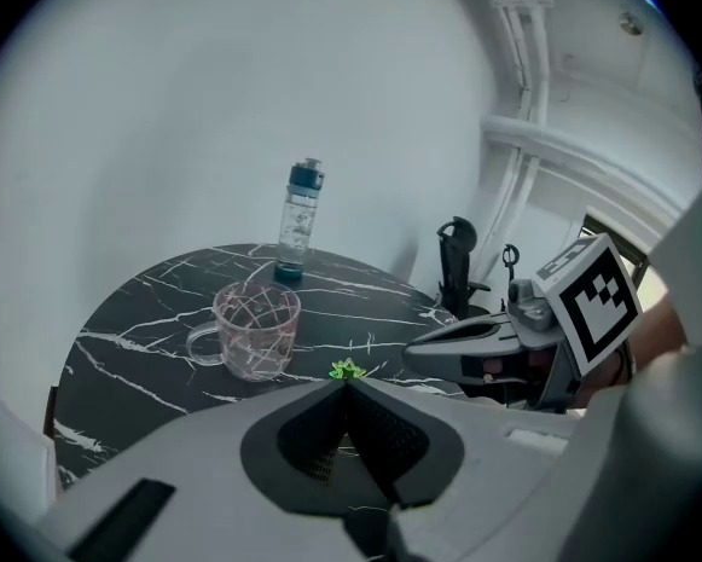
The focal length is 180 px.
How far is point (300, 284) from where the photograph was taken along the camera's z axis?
0.414 metres

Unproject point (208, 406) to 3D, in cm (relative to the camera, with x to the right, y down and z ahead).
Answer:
(-14.7, 13.0, 13.5)

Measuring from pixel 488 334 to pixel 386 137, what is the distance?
99.4 centimetres

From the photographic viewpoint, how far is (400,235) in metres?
1.225

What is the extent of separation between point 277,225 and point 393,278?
486 mm

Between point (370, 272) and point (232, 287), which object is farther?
point (370, 272)

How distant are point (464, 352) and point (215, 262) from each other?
19.64 inches

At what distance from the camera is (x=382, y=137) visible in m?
0.755

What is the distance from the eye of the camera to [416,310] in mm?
468

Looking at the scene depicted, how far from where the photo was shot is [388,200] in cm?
99.6

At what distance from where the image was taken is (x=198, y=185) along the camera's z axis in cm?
42.6

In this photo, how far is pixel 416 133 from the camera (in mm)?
861

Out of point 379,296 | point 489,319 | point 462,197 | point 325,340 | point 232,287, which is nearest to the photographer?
point 489,319

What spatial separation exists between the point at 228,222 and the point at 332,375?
60.5 cm

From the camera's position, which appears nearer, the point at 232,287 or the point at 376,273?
the point at 232,287

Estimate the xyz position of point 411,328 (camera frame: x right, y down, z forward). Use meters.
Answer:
(0.133, 0.103, 0.384)

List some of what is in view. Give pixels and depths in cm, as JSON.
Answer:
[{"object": "star", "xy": [346, 370], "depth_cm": 23.8}]

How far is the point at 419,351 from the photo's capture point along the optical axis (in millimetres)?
151
